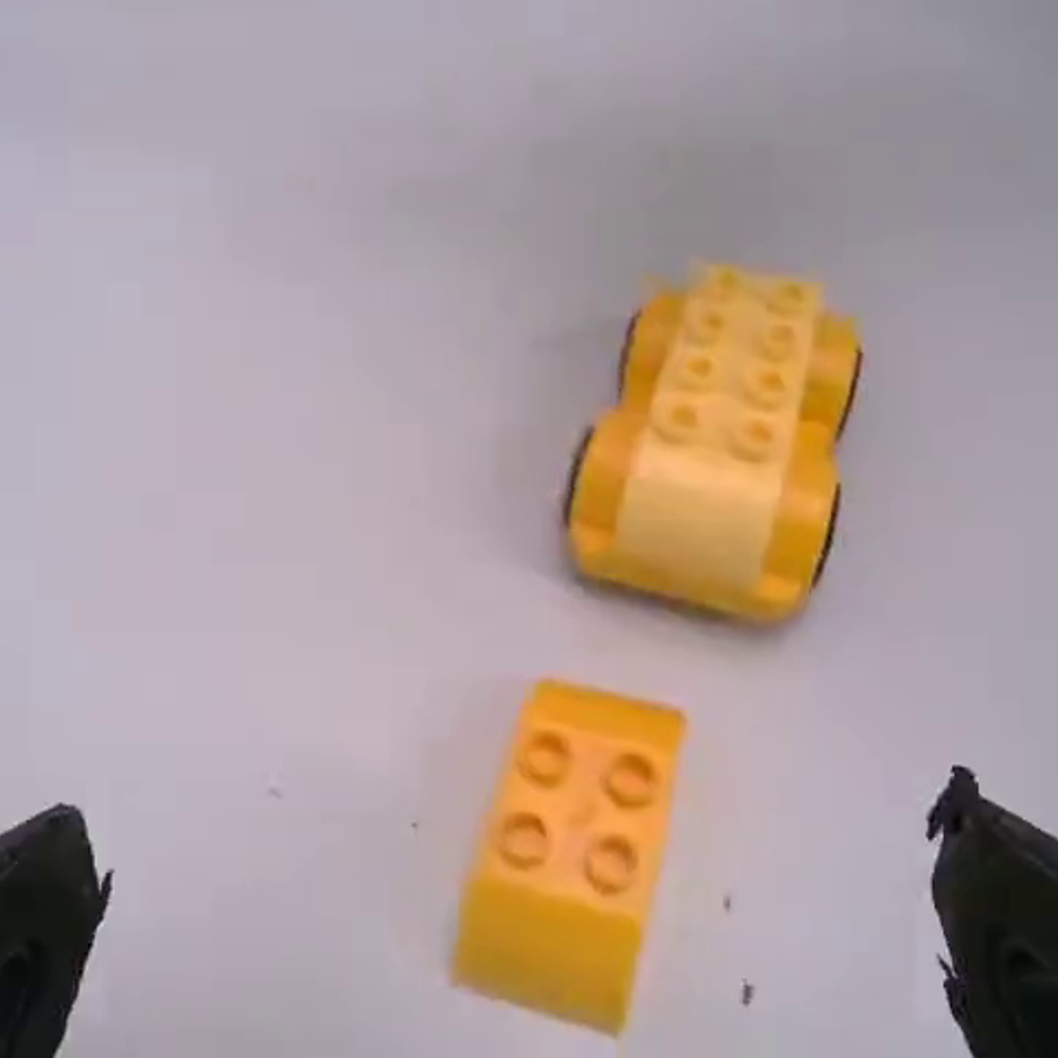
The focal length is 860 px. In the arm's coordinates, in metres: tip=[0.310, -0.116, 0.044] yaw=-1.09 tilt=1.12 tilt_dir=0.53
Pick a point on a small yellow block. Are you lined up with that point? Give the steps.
Small yellow block: pixel (571, 849)
Spot straight below the gripper: (557, 974)
Offset right in the image ≈ 0.003 m
Offset up in the image ≈ 0.019 m
Image right, in the arm's axes = (cos(yaw), sin(yaw)) = (cos(-1.09), sin(-1.09)) = (0.462, -0.887)
Image up, in the arm's axes = (-sin(yaw), cos(yaw)) = (0.887, 0.462)
Move = offset right × image right + offset up × image up = 0.003 × (0.462, -0.887) + 0.019 × (0.887, 0.462) = (0.018, 0.006) m
New position = tip + move = (0.310, -0.116) + (0.018, 0.006) = (0.328, -0.110) m
Distance to move = √(0.018² + 0.006²) = 0.019 m
Lined up (within 0.02 m)? 0.019 < 0.02, so yes
